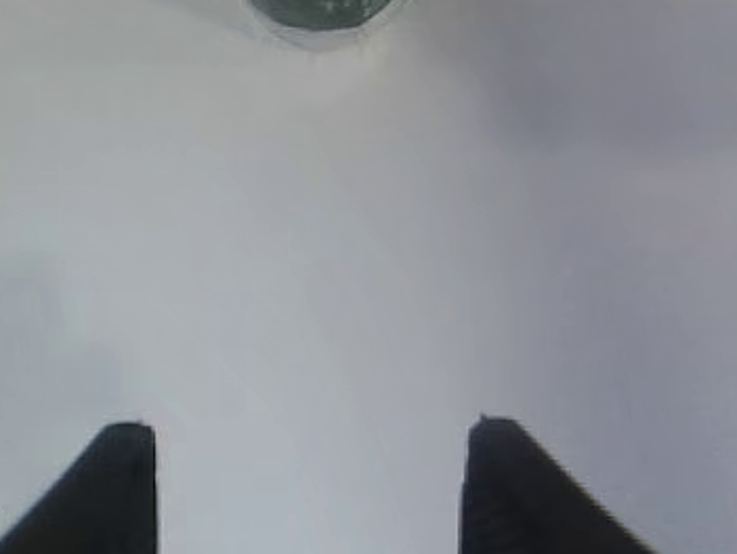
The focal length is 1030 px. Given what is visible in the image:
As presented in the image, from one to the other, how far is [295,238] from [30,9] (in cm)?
12.4

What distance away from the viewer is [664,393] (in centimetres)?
32.1

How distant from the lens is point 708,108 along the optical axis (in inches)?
12.97

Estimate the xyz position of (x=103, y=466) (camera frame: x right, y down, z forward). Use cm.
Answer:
(-2.7, 1.9, 10.3)

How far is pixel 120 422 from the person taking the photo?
1.083 ft

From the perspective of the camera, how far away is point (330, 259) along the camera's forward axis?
332 mm

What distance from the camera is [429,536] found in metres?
0.321

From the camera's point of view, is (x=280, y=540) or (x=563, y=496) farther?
(x=280, y=540)

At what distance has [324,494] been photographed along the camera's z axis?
1.066ft

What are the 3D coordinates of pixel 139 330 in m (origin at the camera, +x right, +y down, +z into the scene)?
(-0.075, 0.018, 0.334)

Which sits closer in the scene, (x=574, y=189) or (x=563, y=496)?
(x=563, y=496)

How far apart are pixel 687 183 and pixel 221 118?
0.490 feet

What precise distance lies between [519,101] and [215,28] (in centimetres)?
10.4

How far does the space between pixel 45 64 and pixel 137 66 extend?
3.3 cm

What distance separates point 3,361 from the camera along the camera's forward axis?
336mm

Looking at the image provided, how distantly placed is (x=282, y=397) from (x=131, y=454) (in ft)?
0.731

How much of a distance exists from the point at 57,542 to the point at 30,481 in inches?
10.23

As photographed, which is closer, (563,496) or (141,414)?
(563,496)

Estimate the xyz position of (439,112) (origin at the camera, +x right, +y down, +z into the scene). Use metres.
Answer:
(0.023, -0.053, 0.335)

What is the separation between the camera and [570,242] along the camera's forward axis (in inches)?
12.91

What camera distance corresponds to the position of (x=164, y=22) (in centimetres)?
34.5
